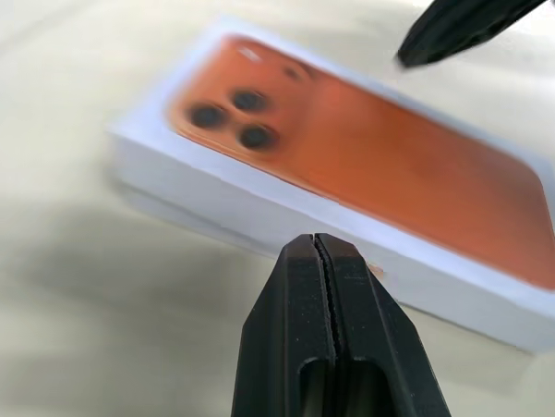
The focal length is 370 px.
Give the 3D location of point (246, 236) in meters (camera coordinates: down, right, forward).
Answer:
(0.011, -0.012, 0.144)

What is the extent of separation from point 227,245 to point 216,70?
0.072 meters

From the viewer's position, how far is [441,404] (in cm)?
5.2

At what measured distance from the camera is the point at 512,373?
0.138 m

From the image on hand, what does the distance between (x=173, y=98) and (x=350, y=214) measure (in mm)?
77

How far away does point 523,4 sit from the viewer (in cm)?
15.3

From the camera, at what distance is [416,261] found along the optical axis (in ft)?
0.387

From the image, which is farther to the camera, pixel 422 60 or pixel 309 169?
pixel 422 60

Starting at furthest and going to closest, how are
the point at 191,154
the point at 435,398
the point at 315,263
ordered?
1. the point at 191,154
2. the point at 315,263
3. the point at 435,398

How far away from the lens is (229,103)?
0.459ft

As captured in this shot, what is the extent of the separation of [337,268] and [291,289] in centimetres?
1.1

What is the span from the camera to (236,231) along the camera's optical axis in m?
0.144

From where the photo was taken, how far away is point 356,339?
0.190 ft

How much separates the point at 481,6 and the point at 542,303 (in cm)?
12.7

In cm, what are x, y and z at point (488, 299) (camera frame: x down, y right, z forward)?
(3.1, 7.2, 12.3)

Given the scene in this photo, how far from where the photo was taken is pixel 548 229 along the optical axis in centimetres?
14.2

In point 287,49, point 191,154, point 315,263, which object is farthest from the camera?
point 287,49

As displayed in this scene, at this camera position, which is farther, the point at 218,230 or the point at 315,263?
the point at 218,230

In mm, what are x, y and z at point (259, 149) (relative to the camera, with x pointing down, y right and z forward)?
(-21, -6, 129)

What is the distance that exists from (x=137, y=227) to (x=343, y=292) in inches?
4.21

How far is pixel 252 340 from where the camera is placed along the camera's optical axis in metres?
0.062

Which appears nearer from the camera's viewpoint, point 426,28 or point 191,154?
point 191,154

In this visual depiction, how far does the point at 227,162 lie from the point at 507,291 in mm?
103
